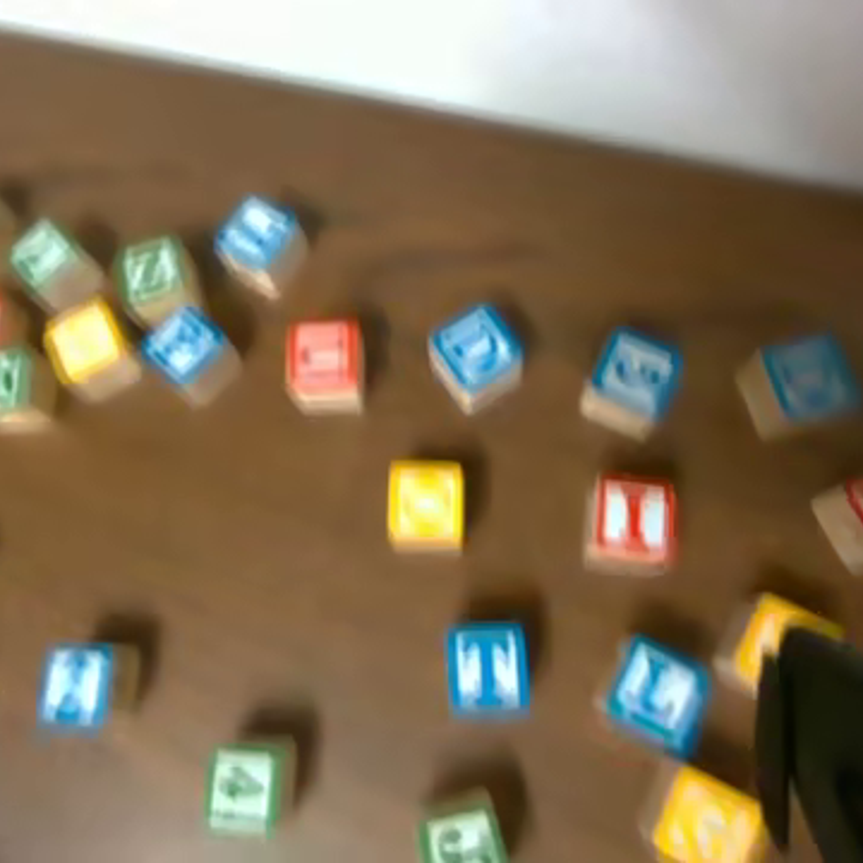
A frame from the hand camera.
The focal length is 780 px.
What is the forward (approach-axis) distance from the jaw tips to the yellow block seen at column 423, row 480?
~212 millimeters
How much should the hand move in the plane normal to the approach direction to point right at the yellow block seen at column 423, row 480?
right 29 millimeters, then down 82 millimeters
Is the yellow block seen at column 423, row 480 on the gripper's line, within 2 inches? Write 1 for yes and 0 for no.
0
